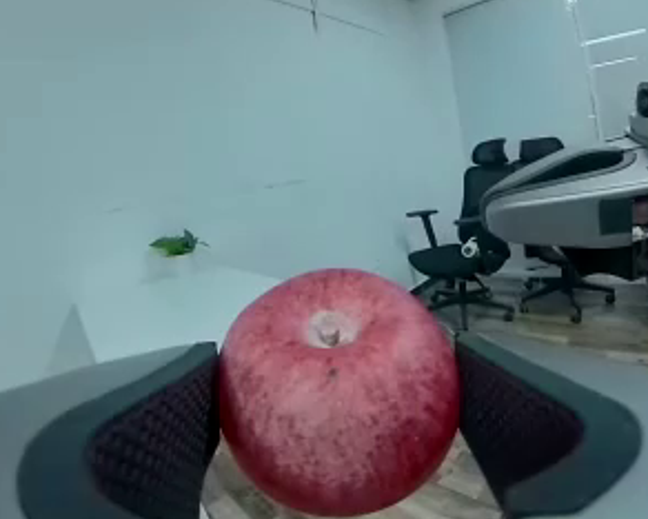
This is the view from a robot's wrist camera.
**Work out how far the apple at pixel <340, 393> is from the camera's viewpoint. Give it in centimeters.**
7.1 cm

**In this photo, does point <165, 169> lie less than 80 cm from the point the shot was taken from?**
no

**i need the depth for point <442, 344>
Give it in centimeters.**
8.5 cm

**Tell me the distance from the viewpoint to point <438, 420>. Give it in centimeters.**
7.6 cm

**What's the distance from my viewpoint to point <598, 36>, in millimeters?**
1664 mm

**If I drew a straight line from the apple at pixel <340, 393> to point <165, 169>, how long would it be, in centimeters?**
148.4 cm

